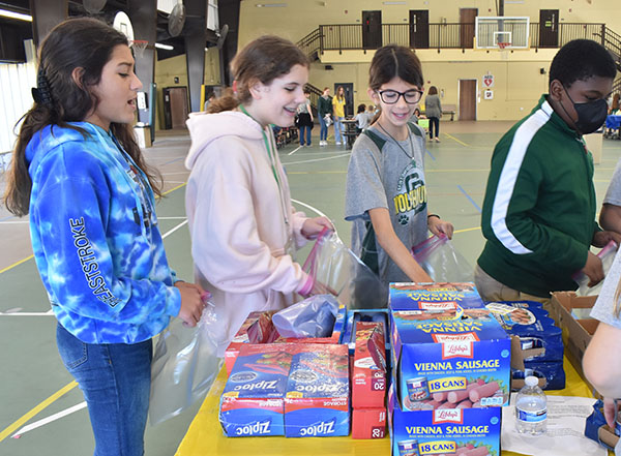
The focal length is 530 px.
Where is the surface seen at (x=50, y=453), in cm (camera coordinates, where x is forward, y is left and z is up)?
(248, 121, -105)

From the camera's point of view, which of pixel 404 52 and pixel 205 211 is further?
pixel 404 52

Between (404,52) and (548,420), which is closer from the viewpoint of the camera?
(548,420)

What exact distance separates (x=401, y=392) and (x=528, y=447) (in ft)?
1.19

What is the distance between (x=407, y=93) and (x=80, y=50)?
3.56 feet

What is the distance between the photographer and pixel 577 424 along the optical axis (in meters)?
1.28

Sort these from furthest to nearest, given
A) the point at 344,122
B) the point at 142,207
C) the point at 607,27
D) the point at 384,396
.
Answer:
the point at 607,27 > the point at 344,122 > the point at 142,207 > the point at 384,396

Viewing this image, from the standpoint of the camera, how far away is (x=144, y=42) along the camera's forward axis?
547 inches

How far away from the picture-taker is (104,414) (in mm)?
1432

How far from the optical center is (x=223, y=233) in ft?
5.03

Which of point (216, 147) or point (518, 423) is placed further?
point (216, 147)

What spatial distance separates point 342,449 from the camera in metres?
1.20

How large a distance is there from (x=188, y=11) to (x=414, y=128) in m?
18.1

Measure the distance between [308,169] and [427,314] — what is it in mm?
9925

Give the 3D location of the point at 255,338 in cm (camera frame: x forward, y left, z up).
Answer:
(148, 15, -31)

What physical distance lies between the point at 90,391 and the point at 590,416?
1246mm

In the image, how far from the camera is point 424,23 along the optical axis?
84.0 ft

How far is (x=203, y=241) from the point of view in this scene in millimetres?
1585

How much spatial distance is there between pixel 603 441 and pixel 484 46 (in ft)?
82.0

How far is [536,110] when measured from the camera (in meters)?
1.80

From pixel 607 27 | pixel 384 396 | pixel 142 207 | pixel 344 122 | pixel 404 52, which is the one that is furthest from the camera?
pixel 607 27

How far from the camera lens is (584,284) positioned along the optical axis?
192 cm

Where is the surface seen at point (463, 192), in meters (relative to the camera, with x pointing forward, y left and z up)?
(8.04, -2.30, 0.53)
